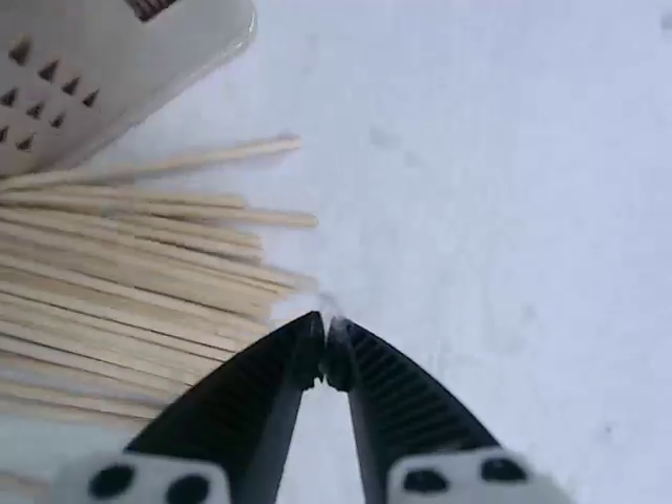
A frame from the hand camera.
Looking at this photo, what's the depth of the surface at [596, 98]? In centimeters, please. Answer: about 24.3 cm
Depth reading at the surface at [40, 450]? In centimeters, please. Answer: about 21.6 cm
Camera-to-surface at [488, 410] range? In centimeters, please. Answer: about 24.1 cm
